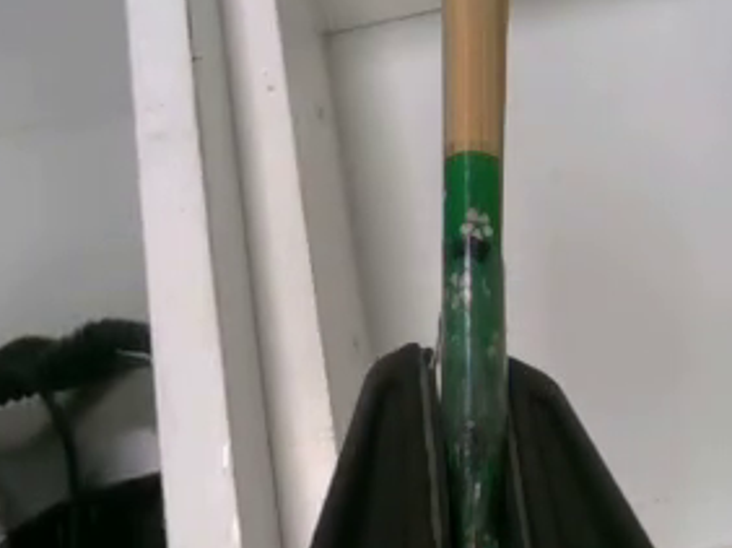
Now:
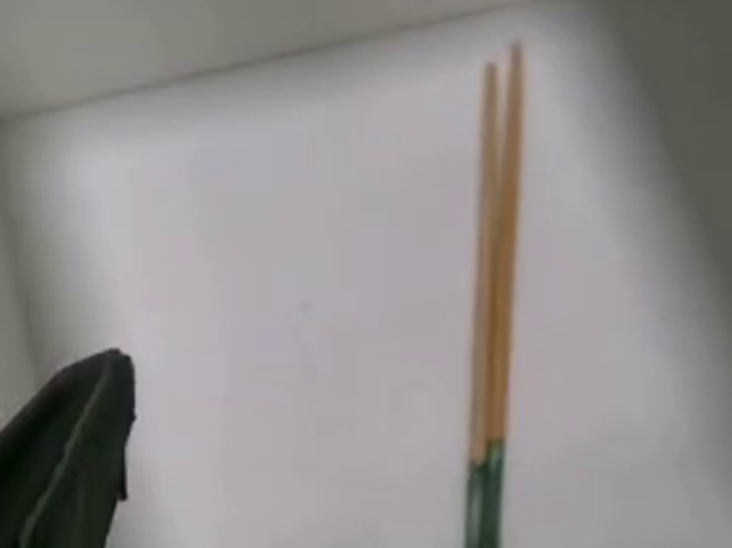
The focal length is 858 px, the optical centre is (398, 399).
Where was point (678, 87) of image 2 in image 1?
out of view
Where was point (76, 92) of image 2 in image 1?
[391, 11]
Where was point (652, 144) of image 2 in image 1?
out of view
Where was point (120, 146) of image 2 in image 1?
[420, 53]
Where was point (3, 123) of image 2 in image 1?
[336, 35]
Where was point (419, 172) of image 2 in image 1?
[654, 76]
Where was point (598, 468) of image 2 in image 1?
out of view
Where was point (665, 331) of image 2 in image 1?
out of view
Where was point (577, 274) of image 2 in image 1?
out of view
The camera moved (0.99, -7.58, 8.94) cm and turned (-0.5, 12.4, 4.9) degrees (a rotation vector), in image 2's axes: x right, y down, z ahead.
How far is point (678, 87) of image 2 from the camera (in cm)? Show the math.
Match in image 1: out of view, so can't triangulate
Estimated depth ≈ 35.5 cm
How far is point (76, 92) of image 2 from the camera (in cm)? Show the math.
Match in image 1: (391, 11)
Lens distortion: small
With the camera's turn undone = (391, 11) rotated by (0.5, -12.4, -4.9) degrees = (167, 0)
Disparity in y = 0 - 92 = -92 px
Pixels from centre = 0 - 399 = -399 px
Depth = (focal length × move down - pixels from centre × move ahead) / disparity = (858 × (-7.58) - (-399) × 8.94) / (-92) = (-6503.64 - (-3567.06)) / (-92) = -2936.58 / (-92) = 31.9 cm
